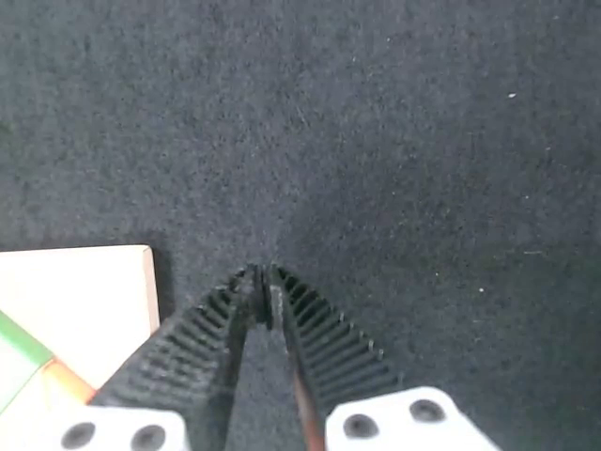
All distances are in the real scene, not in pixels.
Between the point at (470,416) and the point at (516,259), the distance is 6 cm.
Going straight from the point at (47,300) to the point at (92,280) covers 2 cm.
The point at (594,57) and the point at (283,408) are 15 cm apart.
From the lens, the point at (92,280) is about 14 cm away.
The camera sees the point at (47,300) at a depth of 14 cm.
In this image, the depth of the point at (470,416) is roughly 15 cm.
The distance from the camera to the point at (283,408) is 15 cm.
